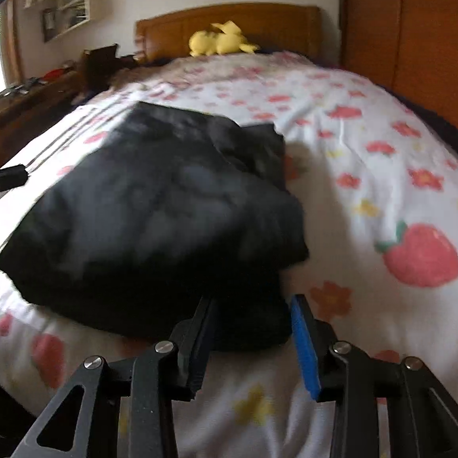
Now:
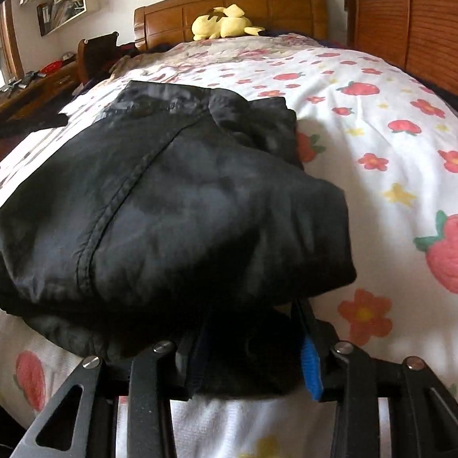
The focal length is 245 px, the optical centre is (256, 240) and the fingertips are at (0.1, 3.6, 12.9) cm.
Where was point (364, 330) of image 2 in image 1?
[330, 311]
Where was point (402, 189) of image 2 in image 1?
[370, 204]
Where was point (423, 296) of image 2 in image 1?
[379, 287]
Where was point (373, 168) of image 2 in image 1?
[347, 186]
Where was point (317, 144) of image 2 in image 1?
[300, 166]
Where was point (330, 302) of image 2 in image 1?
[302, 287]
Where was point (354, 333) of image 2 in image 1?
[322, 312]
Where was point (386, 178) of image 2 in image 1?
[357, 194]
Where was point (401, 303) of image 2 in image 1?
[361, 292]
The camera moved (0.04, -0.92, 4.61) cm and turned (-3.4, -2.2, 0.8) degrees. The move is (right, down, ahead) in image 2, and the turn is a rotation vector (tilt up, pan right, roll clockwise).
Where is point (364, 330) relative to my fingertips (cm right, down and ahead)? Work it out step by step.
In image 1: (330, 311)
Lens distortion: too large to triangulate
Estimated depth ≈ 11.7 cm
Right of the camera ≈ 5.9 cm
Down from the camera ≈ 4.9 cm
From the fingertips = (right, down, depth) − fingertips = (5.9, 4.9, 11.7) − (0.1, 3.6, 12.9) = (5.8, 1.3, -1.2) cm
Between the fingers? no
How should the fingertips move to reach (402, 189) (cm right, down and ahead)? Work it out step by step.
In image 1: (370, 204)
Lens distortion: too large to triangulate
Estimated depth ≈ 18.6 cm
Right of the camera ≈ 13.0 cm
Down from the camera ≈ -4.5 cm
From the fingertips = (right, down, depth) − fingertips = (13.0, -4.5, 18.6) − (0.1, 3.6, 12.9) = (12.9, -8.1, 5.7) cm
Between the fingers? no
